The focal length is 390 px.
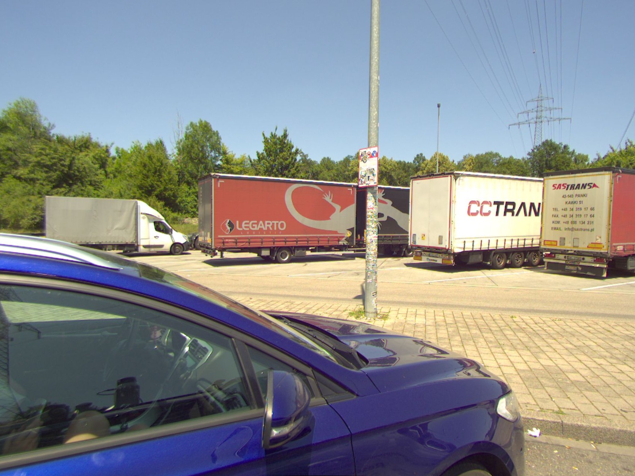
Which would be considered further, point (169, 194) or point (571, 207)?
point (169, 194)

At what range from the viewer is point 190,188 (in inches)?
1606

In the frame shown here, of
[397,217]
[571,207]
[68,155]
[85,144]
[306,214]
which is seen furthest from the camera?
[85,144]

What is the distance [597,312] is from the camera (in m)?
7.73

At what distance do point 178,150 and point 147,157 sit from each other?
4.17m

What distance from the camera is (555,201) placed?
51.6ft

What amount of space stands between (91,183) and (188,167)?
9.45 metres

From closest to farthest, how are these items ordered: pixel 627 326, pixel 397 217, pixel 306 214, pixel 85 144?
pixel 627 326 < pixel 306 214 < pixel 397 217 < pixel 85 144

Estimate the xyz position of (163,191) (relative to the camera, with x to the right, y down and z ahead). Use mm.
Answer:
(-14447, -4203, 36807)

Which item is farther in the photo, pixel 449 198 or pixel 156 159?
pixel 156 159

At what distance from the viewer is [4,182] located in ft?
116

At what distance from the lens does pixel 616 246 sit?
1444 centimetres

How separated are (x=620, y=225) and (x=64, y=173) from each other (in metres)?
41.9

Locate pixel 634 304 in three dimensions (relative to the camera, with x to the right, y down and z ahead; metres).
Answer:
(7.29, 1.47, 8.94)

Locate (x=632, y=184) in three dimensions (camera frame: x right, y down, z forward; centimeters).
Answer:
(1217, -198, 1504)

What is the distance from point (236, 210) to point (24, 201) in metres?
28.1

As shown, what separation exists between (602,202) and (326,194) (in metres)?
11.6

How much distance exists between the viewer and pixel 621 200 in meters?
14.7

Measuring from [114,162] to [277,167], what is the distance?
17953mm

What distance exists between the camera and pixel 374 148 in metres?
6.43

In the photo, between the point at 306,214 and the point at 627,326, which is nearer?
the point at 627,326

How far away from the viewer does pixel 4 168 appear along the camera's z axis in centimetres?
4312

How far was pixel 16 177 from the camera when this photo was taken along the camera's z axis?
40846 millimetres
